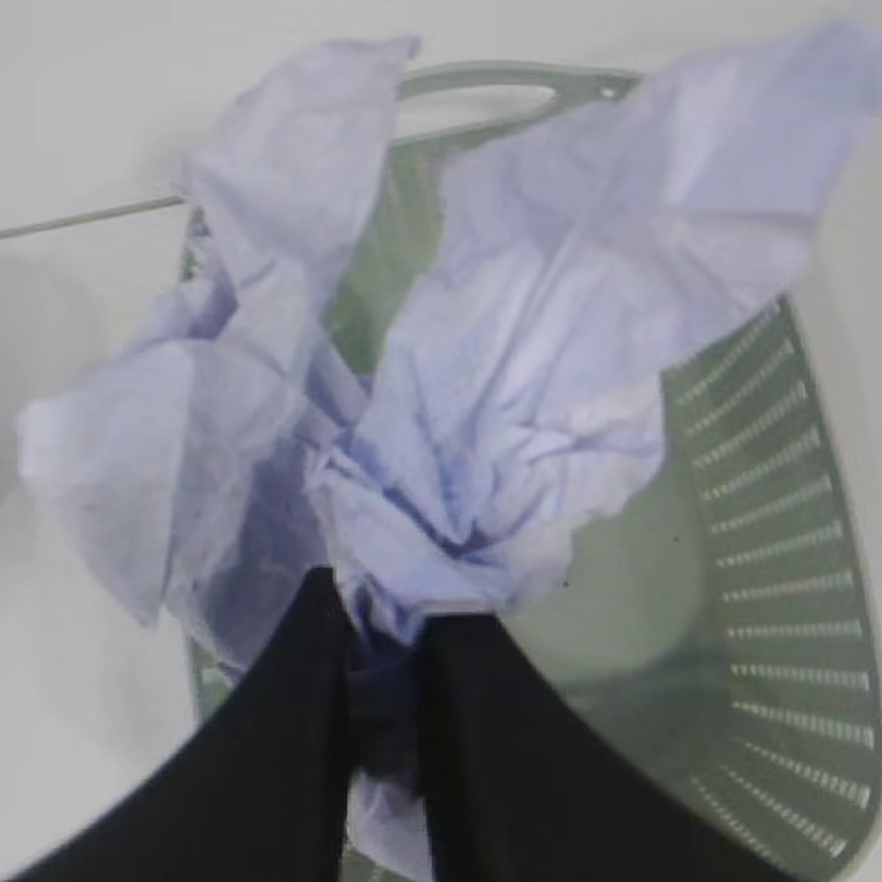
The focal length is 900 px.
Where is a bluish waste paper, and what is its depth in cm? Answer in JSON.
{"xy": [223, 460], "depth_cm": 11.6}
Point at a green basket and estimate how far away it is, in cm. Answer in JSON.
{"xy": [704, 634], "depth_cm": 28.1}
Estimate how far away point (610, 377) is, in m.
0.104
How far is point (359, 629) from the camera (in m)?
0.104
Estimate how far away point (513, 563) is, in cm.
10.4
